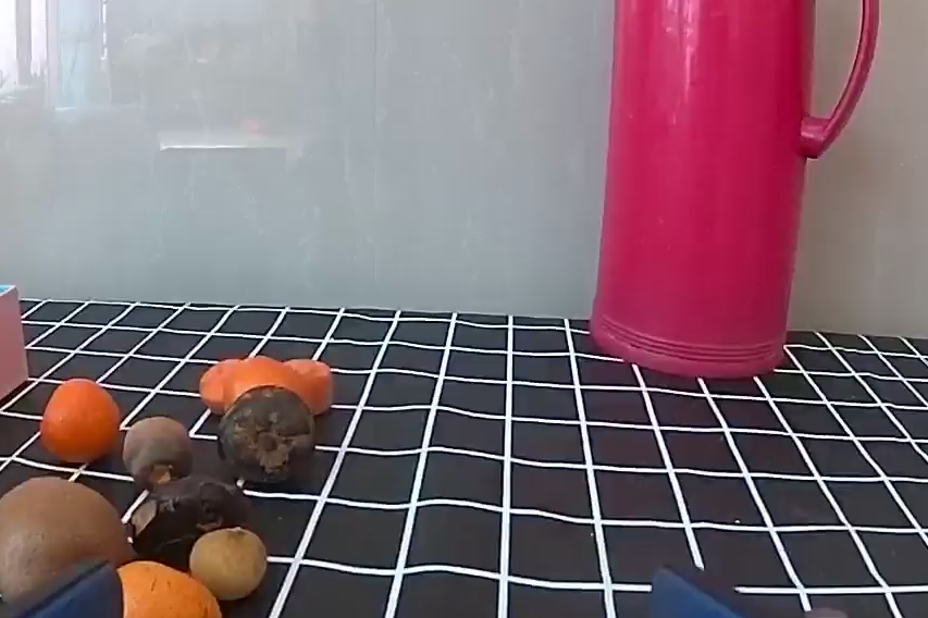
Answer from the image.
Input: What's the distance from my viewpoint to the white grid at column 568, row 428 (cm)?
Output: Looks like 40.9 cm.
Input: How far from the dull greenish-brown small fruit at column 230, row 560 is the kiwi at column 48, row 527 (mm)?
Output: Just about 64 mm.
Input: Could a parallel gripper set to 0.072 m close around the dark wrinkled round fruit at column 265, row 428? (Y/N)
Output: Y
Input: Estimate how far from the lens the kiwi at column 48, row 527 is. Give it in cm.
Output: I'd estimate 24.7 cm.
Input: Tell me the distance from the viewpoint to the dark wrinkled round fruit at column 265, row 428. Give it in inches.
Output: 13.6 in, roughly.
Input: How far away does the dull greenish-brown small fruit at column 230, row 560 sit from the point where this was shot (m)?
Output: About 0.271 m from the camera.
